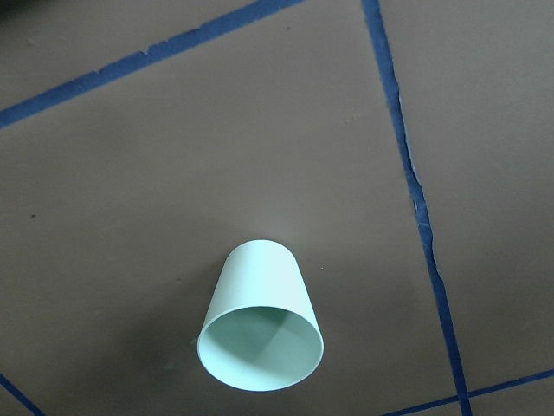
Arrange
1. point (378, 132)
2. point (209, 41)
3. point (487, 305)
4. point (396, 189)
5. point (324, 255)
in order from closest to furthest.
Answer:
point (209, 41), point (378, 132), point (396, 189), point (324, 255), point (487, 305)

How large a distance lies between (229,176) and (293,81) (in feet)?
0.254

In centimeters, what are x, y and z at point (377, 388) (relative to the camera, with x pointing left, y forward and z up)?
(-9.8, 39.3, -17.4)

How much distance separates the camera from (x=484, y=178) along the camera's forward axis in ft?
0.944

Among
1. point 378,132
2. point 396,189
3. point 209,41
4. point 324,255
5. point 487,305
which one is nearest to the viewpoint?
point 209,41

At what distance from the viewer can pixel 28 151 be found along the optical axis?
0.267 m

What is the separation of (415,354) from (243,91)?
28.0cm

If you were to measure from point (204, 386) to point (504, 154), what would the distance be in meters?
0.325

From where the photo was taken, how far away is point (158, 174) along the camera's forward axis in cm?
27.9

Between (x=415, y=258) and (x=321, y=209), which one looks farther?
(x=415, y=258)

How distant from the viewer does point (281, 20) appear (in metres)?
0.235

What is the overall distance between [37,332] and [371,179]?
30.6 centimetres

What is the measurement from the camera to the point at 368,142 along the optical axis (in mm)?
272

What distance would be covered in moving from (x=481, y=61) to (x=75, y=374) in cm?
41.5

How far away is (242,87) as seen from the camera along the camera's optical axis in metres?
0.252

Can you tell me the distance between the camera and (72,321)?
34.0 centimetres

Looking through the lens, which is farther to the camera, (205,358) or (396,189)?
(396,189)

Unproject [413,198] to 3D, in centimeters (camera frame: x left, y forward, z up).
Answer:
(-9.9, 29.4, 0.9)

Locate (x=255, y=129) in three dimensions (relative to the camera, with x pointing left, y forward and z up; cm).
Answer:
(1.4, 26.6, 5.3)

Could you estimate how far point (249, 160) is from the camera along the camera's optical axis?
276 millimetres

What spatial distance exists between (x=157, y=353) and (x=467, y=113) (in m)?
0.315

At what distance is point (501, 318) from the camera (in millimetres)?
353

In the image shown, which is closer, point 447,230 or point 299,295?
point 299,295
